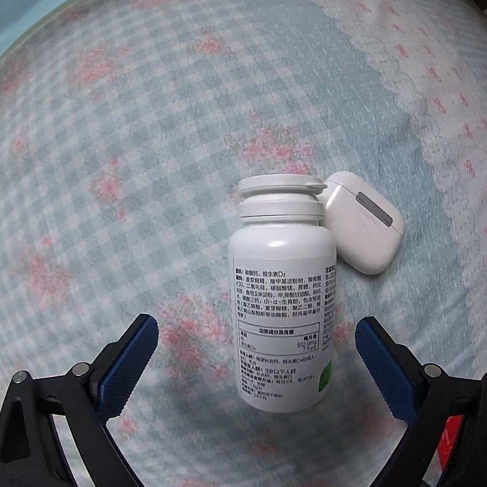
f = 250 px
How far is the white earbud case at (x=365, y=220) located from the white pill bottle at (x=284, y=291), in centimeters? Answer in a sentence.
The white earbud case and the white pill bottle sit about 7 cm from each other.
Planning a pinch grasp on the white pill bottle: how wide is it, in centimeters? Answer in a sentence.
The width across the white pill bottle works out to 4 cm.
